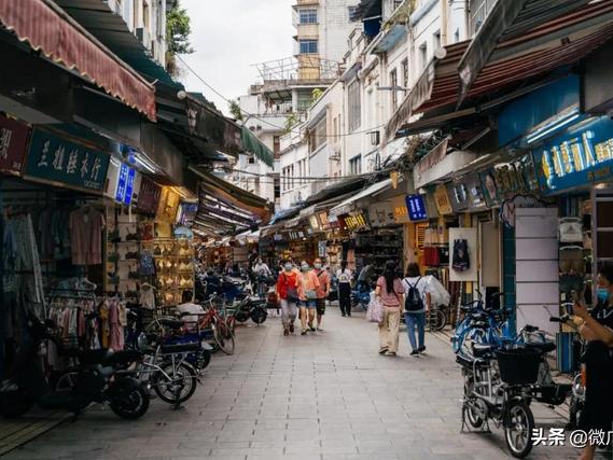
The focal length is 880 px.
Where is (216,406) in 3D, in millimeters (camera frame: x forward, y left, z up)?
(11175, 1153, -2250)

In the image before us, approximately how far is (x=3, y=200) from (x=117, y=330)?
2461 mm

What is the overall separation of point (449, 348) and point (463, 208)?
306cm

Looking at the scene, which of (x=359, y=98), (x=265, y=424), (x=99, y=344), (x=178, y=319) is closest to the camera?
(x=265, y=424)

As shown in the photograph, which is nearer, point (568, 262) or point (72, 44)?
point (72, 44)

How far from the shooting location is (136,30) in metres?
21.9

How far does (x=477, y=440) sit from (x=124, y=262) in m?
9.09

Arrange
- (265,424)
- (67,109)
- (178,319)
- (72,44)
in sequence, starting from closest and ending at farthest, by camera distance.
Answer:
(72,44) < (67,109) < (265,424) < (178,319)

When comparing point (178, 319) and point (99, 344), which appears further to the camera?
point (178, 319)

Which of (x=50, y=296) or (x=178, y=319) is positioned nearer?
(x=50, y=296)

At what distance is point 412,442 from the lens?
351 inches

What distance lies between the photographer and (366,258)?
31447mm

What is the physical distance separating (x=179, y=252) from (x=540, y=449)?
1306cm

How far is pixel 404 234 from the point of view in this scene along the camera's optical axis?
27.3m

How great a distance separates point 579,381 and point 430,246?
13.3 meters

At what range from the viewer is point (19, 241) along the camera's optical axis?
11081mm

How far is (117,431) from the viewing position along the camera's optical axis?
31.7 feet

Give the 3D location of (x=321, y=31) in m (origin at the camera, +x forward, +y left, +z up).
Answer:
(57.84, -0.99, 13.07)

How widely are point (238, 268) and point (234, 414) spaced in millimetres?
37084

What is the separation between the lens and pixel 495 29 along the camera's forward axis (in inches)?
231

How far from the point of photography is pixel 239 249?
7102 centimetres

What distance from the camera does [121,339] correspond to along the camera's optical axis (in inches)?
484

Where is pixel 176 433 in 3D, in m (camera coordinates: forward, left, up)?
(9.51, 1.41, -2.21)
